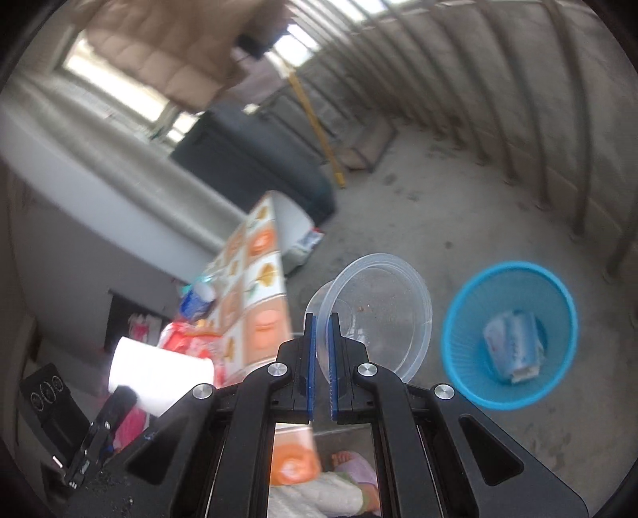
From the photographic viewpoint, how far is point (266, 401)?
6.5 cm

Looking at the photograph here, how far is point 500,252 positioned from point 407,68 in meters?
0.717

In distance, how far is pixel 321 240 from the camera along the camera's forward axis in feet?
3.880

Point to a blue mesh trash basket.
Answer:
(514,383)

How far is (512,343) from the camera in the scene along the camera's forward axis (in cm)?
39.0

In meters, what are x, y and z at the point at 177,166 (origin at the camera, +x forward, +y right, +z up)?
(0.823, -0.604, 0.398)

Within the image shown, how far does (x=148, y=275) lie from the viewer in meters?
1.834

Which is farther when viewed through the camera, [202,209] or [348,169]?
[348,169]

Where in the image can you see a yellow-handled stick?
(315, 120)

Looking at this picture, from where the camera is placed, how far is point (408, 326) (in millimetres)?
164

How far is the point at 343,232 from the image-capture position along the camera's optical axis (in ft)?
3.560

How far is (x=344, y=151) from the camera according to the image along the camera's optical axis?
1136 mm

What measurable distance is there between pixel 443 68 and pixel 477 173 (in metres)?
0.388

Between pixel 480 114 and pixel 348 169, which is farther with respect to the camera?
pixel 348 169

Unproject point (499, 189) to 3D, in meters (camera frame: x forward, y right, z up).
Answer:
(0.614, 0.560, 0.234)

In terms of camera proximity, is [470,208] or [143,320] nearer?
[470,208]

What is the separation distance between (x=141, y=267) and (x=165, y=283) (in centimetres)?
28.0

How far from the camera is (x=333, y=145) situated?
4.113 feet

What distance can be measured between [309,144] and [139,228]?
113.6 centimetres

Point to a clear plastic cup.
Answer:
(383, 311)

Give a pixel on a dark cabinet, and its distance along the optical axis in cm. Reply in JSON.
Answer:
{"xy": [255, 163], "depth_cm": 93.1}
